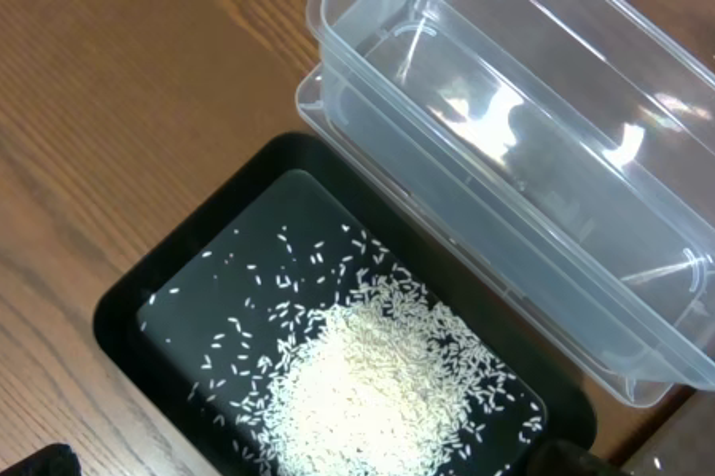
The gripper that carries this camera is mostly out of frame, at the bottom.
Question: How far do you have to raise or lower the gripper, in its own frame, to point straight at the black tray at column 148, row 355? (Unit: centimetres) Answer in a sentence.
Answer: For the arm to point straight at the black tray at column 148, row 355, its up/down shift in the end effector's frame is 11.6 cm down.

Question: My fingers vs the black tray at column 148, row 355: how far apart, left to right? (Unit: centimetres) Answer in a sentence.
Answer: The left-right offset of the black tray at column 148, row 355 with respect to the end effector is 10.0 cm to the left.

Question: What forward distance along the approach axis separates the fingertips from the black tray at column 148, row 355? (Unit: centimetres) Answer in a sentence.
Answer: Projected onto the approach axis, the distance from the fingertips to the black tray at column 148, row 355 comes to 21.1 cm.

